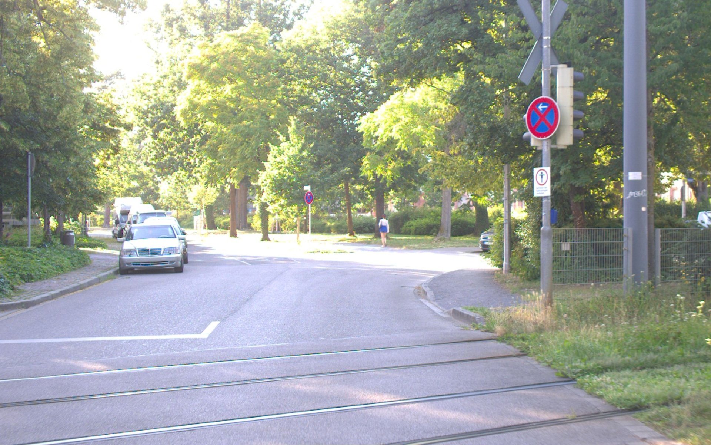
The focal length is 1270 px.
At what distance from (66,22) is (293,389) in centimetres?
2437

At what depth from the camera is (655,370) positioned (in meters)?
12.1

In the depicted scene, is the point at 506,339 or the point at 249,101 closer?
the point at 506,339

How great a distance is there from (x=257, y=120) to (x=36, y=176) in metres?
37.3

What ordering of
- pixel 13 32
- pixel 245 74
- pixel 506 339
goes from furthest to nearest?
pixel 245 74, pixel 13 32, pixel 506 339

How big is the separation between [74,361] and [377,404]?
4.23 meters

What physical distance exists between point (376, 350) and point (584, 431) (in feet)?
18.0

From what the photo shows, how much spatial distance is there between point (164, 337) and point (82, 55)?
1800cm

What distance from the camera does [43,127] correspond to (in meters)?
38.7

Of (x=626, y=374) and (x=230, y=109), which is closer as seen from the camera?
(x=626, y=374)

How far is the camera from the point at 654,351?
41.6ft

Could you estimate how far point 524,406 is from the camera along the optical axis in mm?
9861

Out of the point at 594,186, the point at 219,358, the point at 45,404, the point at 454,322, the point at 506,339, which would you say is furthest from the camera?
the point at 594,186

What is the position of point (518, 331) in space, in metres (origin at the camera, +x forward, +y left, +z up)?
(15.89, -2.07, -1.41)

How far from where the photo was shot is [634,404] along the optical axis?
31.7 ft

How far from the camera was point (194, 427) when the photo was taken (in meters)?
8.91

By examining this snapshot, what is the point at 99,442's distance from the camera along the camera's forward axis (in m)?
8.37

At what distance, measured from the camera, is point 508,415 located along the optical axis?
31.0 feet

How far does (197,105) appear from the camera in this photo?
7921 centimetres

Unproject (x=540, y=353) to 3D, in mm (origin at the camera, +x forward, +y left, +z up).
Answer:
(13212, -1946, -1403)

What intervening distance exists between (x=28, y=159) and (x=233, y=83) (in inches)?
1507

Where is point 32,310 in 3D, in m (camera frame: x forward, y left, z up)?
(20.43, 5.16, -1.48)

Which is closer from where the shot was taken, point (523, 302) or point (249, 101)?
point (523, 302)
